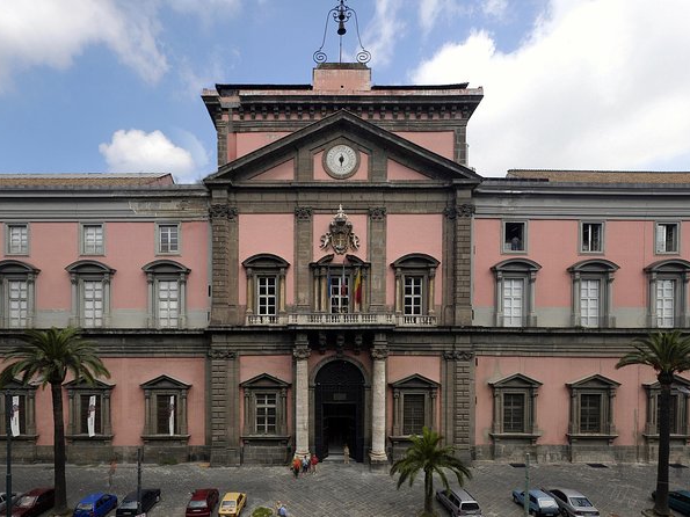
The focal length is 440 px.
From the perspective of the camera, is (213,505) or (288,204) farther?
(288,204)

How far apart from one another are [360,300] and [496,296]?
891 centimetres

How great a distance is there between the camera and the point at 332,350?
27.8 m

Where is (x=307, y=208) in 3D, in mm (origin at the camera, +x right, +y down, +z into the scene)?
(-2369, -3238, 28167)

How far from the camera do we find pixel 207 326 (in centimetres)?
2845

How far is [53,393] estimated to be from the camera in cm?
2203

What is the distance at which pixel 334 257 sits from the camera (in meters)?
28.1

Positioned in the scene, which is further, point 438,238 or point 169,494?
point 438,238

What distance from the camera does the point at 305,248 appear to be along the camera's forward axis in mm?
28156

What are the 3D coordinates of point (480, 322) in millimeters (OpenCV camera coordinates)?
(8821, 4177, 28243)

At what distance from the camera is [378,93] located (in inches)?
1153

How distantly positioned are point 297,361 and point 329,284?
514cm

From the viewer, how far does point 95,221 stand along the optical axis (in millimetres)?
29135

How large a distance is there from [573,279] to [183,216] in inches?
1013

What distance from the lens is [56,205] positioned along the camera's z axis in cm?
2909

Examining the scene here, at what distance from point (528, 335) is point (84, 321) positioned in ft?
94.2

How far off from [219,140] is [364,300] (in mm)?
14369

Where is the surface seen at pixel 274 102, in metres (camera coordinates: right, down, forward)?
(-4.64, -10.27, 28.98)

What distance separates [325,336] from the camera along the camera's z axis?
2720 cm

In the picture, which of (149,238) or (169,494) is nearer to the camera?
(169,494)

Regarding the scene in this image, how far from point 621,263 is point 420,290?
43.3ft
